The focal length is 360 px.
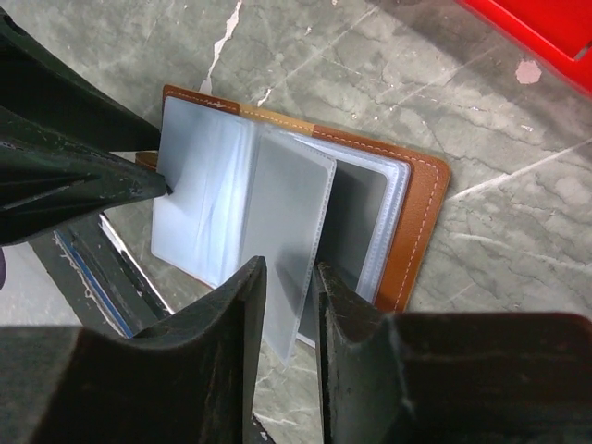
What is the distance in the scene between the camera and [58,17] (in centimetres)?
24.8

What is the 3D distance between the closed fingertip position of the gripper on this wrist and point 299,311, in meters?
0.03

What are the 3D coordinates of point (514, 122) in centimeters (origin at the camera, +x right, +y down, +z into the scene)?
(6.9, -3.2, 11.8)

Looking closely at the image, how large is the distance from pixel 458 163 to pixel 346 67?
58mm

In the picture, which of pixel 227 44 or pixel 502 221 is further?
pixel 227 44

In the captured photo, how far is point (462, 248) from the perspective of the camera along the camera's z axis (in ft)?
0.44

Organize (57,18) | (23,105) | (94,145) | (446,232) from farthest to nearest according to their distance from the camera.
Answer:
(57,18) → (94,145) → (23,105) → (446,232)

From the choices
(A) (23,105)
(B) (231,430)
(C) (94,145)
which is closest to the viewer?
(B) (231,430)

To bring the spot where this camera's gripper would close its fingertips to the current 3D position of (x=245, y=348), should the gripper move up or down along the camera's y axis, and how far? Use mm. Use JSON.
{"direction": "down", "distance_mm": 20}

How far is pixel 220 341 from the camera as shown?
75mm

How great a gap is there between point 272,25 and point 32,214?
139 millimetres

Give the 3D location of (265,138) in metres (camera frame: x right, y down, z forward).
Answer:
(-0.016, -0.036, 0.161)

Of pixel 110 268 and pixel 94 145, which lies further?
pixel 110 268

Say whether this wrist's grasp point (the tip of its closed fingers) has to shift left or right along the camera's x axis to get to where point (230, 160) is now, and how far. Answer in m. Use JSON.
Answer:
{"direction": "left", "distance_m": 0.031}

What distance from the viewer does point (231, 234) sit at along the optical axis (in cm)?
18.4

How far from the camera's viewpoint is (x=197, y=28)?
0.599ft

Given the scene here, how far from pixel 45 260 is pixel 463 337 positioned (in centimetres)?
39.2

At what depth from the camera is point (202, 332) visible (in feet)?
0.24

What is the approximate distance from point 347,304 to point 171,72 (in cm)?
17.0

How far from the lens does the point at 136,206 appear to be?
24.5 cm

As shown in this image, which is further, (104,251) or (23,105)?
(104,251)

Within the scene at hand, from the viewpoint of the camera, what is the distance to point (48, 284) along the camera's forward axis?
34.6cm

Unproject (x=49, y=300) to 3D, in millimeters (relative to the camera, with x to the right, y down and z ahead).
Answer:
(-249, 79, 353)

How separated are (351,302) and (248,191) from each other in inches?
3.67

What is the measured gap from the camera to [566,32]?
79mm

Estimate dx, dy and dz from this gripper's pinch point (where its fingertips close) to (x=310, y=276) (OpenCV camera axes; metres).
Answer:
(0.006, 0.007, 0.006)

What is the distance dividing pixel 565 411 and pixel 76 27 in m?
0.31
